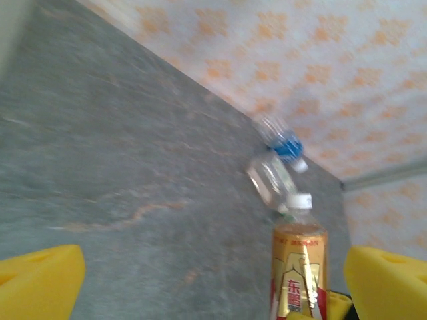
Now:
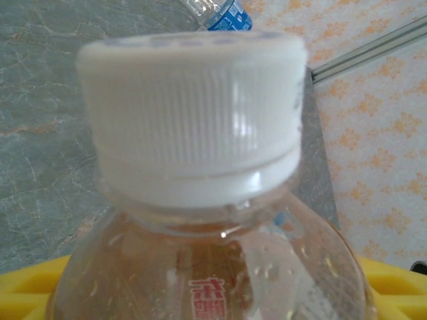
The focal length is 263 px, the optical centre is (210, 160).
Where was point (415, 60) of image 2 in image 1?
out of view
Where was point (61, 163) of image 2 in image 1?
[183, 229]
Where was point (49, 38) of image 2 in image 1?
[187, 150]
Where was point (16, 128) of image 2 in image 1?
[166, 203]
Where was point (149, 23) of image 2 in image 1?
[237, 142]
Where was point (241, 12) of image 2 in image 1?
[297, 142]
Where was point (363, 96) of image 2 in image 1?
[386, 209]
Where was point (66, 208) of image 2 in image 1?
[182, 260]
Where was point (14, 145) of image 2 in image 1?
[163, 213]
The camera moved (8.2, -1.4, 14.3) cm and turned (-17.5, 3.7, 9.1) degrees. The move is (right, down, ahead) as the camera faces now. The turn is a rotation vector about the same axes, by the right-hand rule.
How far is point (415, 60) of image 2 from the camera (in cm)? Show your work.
In image 1: out of view, so can't triangulate
Depth ≈ 58.1 cm
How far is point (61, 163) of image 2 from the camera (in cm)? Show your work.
In image 1: (183, 229)
Lens distortion: small
Without the rotation = (183, 229) rotated by (17.5, -3.7, -9.1) degrees = (172, 152)
Parallax in x = 172 - 61 = 111 px
Pixels from centre = 172 - 210 = -38 px
Depth = (focal length * move right - pixels from centre * move ahead) / parallax = (263 * 8.2 - (-38) * 14.3) / 111 = (2156.6 - (-543.4)) / 111 = 2700 / 111 = 24.3 cm
